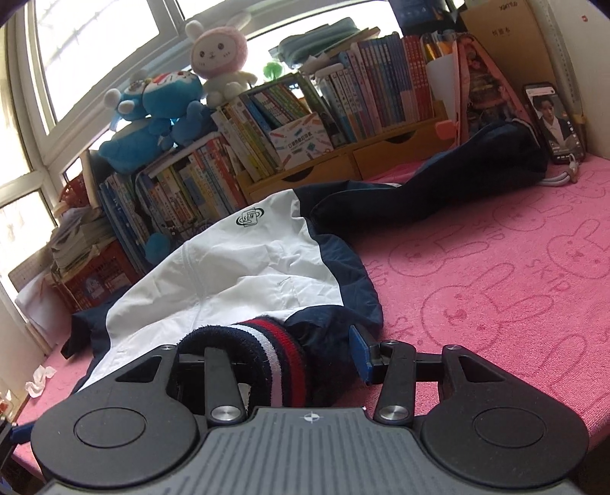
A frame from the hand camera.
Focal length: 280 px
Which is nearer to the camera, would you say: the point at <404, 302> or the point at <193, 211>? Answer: the point at <404, 302>
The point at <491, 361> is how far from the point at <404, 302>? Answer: ~98 mm
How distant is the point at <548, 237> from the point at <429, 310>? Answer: ~156 mm
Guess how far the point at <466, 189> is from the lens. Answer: ~319 mm
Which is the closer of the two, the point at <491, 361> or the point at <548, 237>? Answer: the point at <491, 361>
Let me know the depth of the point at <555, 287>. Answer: ~163 mm
